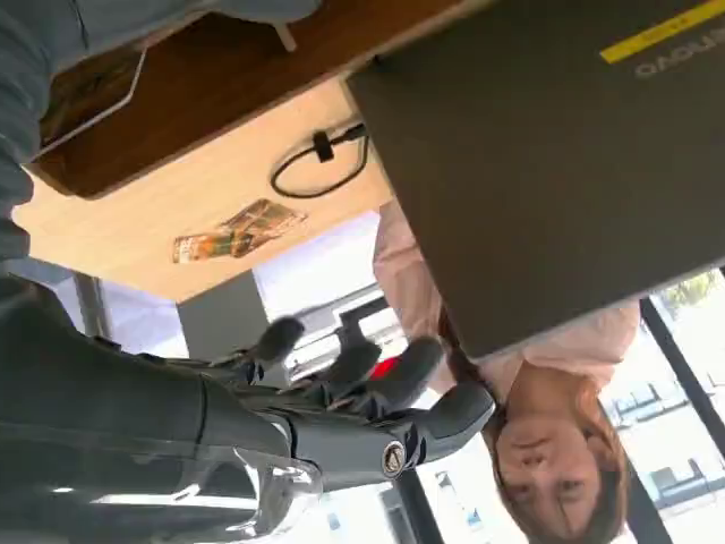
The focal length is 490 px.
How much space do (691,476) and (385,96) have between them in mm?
3304

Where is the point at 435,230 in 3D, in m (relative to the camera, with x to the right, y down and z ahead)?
(0.038, -0.022, 0.258)

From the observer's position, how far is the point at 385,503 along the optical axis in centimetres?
323.5

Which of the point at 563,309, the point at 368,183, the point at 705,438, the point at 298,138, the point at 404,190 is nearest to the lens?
the point at 563,309

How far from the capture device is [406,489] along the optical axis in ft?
10.520

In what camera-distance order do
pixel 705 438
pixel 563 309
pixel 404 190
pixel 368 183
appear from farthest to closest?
pixel 705 438 → pixel 368 183 → pixel 404 190 → pixel 563 309

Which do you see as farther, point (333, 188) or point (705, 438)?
point (705, 438)

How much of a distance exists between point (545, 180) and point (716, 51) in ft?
0.386

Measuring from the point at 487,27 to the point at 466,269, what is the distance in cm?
19.4

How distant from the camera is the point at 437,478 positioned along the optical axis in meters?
3.187

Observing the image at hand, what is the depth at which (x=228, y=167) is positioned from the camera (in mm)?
424

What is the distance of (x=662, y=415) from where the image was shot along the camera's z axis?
2.898 m

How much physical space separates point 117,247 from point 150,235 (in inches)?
1.32

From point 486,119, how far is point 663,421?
10.671 feet

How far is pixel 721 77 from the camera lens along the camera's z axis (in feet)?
0.820

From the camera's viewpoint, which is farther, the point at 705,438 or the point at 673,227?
the point at 705,438

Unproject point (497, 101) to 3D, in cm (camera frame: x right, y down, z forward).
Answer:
(8.1, -10.2, 29.3)

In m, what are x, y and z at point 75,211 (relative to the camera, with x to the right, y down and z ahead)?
(-0.237, -0.050, 0.400)

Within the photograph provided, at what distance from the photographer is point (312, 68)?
16.5 cm

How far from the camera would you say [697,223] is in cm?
21.3

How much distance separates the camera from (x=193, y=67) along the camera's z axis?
179 millimetres

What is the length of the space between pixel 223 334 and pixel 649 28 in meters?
1.020

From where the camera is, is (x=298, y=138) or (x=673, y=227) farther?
(x=298, y=138)
